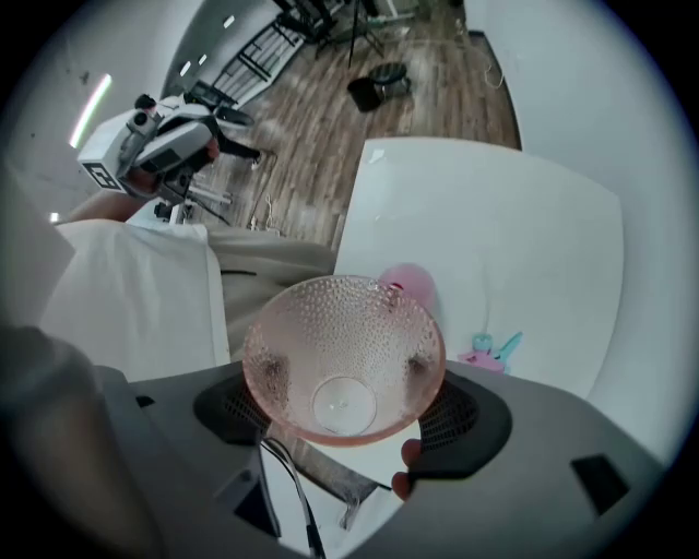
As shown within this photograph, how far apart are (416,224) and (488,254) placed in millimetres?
141

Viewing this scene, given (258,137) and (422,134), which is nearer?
(422,134)

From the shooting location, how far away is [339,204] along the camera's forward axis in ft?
4.230

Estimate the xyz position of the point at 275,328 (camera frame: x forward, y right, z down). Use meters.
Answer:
(0.072, -0.032, 0.024)

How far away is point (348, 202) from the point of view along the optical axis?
1.246 metres

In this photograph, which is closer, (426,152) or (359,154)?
(426,152)

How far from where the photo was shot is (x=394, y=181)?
30.7 centimetres

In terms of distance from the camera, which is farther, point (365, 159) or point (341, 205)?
point (341, 205)

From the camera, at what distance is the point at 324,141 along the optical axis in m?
1.379

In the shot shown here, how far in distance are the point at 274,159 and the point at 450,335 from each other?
2412mm

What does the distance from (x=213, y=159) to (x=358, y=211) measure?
276mm

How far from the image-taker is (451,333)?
25.7 centimetres

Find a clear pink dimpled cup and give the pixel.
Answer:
(341, 355)

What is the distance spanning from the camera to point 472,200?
9.50 inches

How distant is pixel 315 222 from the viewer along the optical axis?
1.395m

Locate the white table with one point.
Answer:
(493, 230)

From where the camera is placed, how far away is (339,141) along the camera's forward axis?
1304 millimetres

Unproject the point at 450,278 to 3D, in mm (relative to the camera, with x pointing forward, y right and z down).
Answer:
(262, 184, 3)

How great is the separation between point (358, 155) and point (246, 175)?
73.31 inches
